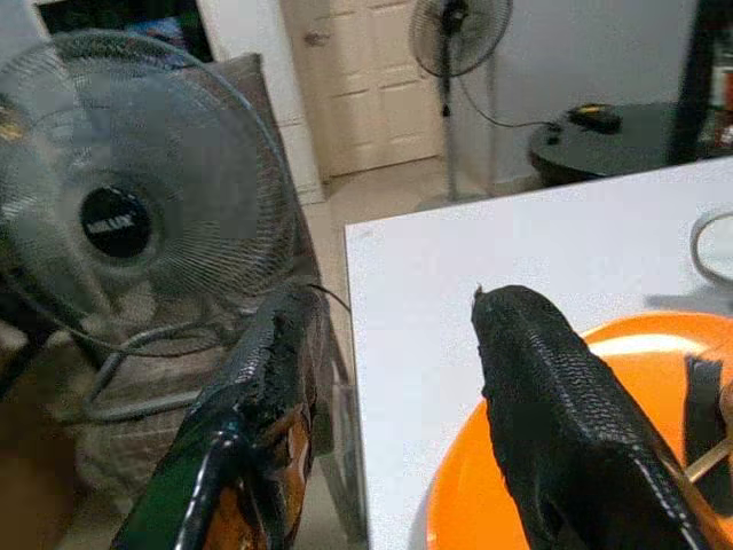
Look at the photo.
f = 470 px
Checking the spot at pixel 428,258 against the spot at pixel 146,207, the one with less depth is the spot at pixel 428,258.
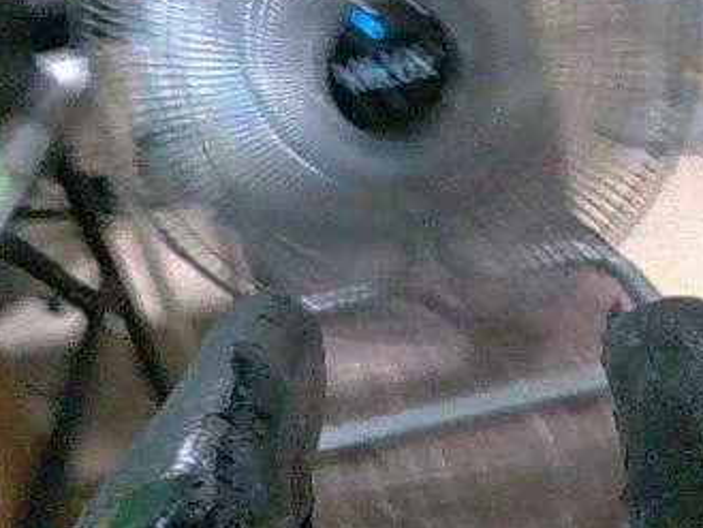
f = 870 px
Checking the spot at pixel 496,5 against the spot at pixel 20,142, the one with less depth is the spot at pixel 496,5.
